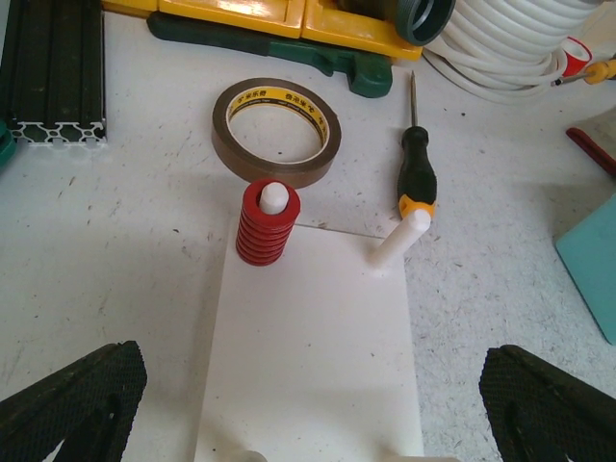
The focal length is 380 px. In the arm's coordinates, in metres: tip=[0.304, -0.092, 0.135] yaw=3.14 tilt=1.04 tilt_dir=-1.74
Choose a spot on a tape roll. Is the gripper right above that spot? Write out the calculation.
Tape roll: at (253, 91)
Where the gripper would land: (259, 419)
Offset right in the image ≈ -0.025 m
Offset up in the image ≈ 0.236 m
Image right, in the arm's axes = (cos(yaw), sin(yaw)) = (cos(3.14), sin(3.14)) = (-1.000, 0.002)
Image up, in the arm's axes = (-sin(yaw), cos(yaw)) = (-0.002, -1.000)
Move = offset right × image right + offset up × image up = -0.025 × (-1.000, 0.002) + 0.236 × (-0.002, -1.000) = (0.025, -0.236) m
New position = tip + move = (0.304, -0.092) + (0.025, -0.236) = (0.329, -0.328) m
Length of the move = √(0.025² + (-0.236)²) = 0.237 m
Lined up (within 0.02 m)? 0.237 ≥ 0.02, so no
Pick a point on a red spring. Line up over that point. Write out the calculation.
Red spring: at (264, 233)
Where the gripper would land: (259, 419)
Offset right in the image ≈ -0.009 m
Offset up in the image ≈ 0.083 m
Image right, in the arm's axes = (cos(yaw), sin(yaw)) = (cos(3.14), sin(3.14)) = (-1.000, 0.002)
Image up, in the arm's axes = (-sin(yaw), cos(yaw)) = (-0.002, -1.000)
Move = offset right × image right + offset up × image up = -0.009 × (-1.000, 0.002) + 0.083 × (-0.002, -1.000) = (0.009, -0.083) m
New position = tip + move = (0.304, -0.092) + (0.009, -0.083) = (0.313, -0.175) m
Length of the move = √(0.009² + (-0.083)²) = 0.083 m
Lined up before the move (within 0.02 m)? 0.083 ≥ 0.02, so no
